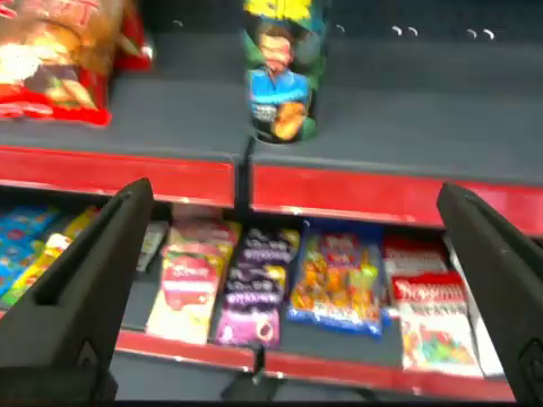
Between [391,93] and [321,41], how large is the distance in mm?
162

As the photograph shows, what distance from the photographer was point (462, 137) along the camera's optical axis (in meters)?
0.358

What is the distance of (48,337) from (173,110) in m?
0.361

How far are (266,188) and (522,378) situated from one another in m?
0.265

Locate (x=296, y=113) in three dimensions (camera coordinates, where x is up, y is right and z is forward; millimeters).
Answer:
(78, 22, 324)

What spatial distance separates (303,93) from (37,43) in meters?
0.287

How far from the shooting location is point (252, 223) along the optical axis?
2.635ft

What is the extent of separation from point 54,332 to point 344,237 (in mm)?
703

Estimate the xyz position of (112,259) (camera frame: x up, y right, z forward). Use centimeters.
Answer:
(-1.4, -4.1, 9.4)

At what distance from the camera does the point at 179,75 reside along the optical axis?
0.460 metres

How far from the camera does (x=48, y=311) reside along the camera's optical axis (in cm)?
7.4

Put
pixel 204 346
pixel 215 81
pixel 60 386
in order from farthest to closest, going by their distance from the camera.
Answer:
pixel 204 346, pixel 215 81, pixel 60 386

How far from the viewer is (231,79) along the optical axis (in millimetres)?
450

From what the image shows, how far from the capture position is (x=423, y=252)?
72.9 centimetres

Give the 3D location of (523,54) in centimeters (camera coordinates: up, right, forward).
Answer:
(19.5, 32.9, 48.8)

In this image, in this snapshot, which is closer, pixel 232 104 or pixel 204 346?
pixel 232 104

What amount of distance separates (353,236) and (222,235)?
0.270 metres

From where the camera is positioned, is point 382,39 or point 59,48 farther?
point 382,39

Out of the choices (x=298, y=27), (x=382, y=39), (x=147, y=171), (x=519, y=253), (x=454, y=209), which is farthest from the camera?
(x=382, y=39)

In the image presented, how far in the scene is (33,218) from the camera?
84.4cm

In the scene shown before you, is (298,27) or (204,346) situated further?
(204,346)

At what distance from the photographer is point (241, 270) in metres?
0.728

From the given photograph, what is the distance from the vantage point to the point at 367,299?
0.661 metres
